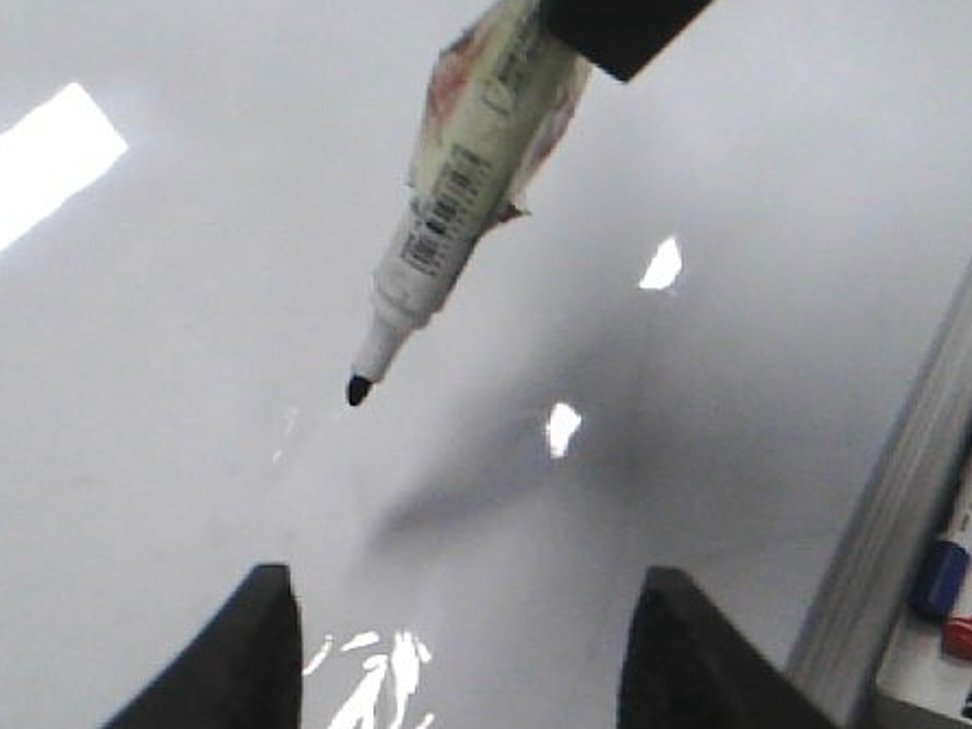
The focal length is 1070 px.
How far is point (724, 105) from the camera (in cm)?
34.4
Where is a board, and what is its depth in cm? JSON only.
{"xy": [29, 514], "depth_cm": 21.5}
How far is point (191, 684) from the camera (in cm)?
8.6
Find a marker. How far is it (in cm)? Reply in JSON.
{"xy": [464, 208], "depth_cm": 18.8}
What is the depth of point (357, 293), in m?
0.263
